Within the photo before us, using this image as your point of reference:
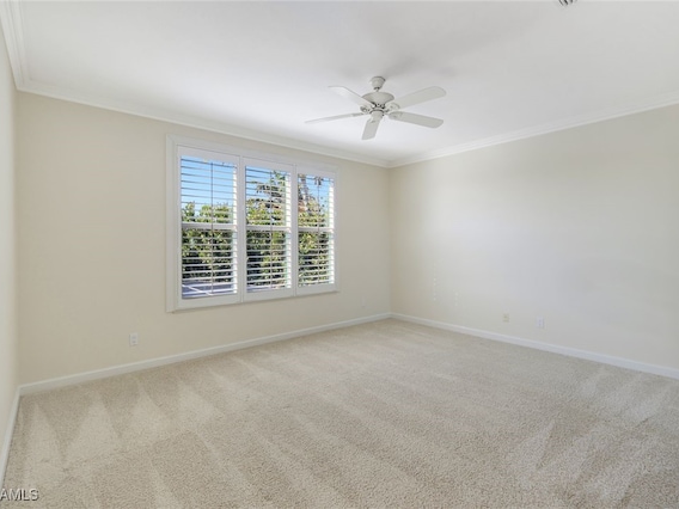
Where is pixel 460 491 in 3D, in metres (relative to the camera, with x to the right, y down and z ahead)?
(0.63, 1.23, 1.78)

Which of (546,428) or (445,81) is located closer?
(546,428)

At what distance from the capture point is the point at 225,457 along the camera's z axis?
6.85 ft

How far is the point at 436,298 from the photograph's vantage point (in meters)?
5.29

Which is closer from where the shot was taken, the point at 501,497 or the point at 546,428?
the point at 501,497

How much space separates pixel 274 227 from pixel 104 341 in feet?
7.21

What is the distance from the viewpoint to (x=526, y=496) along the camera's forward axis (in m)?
1.74

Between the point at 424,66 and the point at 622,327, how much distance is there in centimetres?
332

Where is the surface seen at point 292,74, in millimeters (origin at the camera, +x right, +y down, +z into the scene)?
(-389, -1480, 2821)

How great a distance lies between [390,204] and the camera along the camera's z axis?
596 centimetres

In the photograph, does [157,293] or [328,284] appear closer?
[157,293]

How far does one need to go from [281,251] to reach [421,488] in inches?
130

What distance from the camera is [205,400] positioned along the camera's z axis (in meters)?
2.82

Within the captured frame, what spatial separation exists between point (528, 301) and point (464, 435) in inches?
102

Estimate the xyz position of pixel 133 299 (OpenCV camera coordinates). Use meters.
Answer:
(-2.08, 0.45, 3.46)

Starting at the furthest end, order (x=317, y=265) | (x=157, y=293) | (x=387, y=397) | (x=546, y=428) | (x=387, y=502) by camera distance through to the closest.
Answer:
(x=317, y=265) → (x=157, y=293) → (x=387, y=397) → (x=546, y=428) → (x=387, y=502)

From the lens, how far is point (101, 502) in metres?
1.71

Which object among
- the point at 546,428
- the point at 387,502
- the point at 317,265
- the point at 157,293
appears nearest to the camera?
the point at 387,502

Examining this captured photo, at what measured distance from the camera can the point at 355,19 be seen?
2.15 metres

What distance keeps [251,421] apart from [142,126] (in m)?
3.05

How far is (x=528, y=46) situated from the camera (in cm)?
242

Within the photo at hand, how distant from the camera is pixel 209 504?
1.70 meters

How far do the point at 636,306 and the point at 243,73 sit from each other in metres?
4.37
